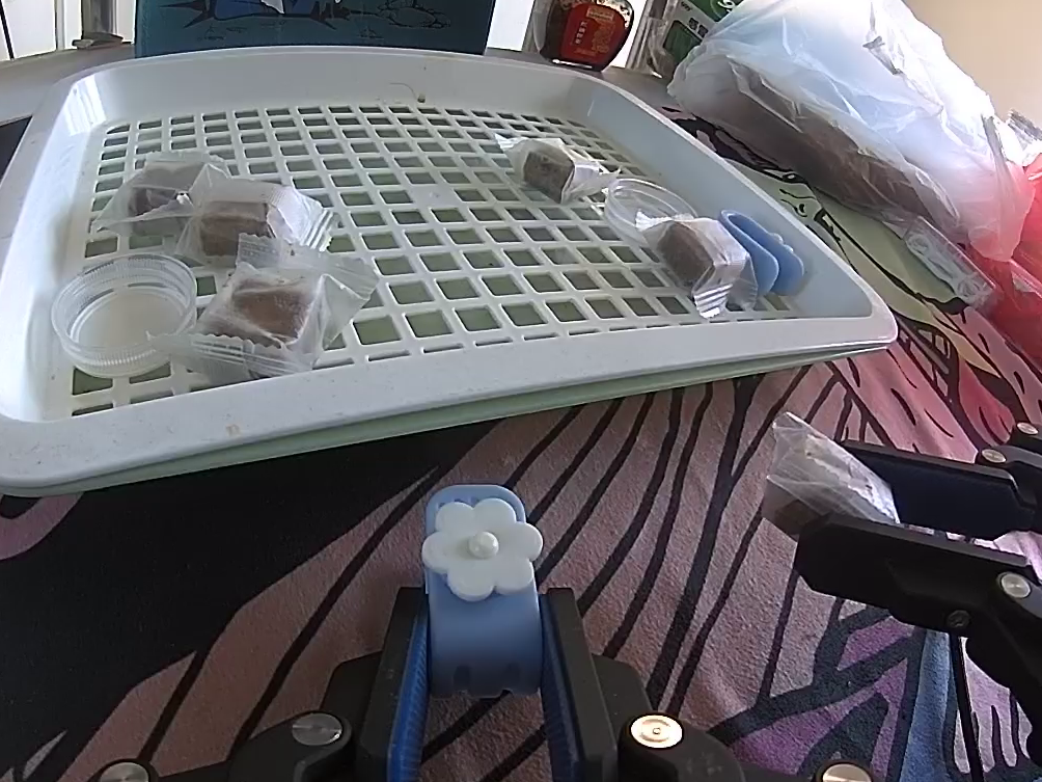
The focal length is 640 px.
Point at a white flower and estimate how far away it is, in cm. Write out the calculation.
Position in the image: (484, 550)
Edge pixels: (423, 555), (541, 544)
Size in pixels = √((541 - 423)² + (555 - 544)²) = 119 px
Real size ≈ 2.3 cm
Distance = focal length · real size / size in pixels = 640 · 2.3 / 119 = 12.4 cm
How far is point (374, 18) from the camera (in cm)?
37.5
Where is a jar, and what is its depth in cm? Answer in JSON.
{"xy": [581, 11], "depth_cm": 46.3}
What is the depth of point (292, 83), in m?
0.275
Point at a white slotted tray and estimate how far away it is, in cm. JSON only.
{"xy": [513, 301], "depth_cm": 20.0}
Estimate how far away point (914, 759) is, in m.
0.131
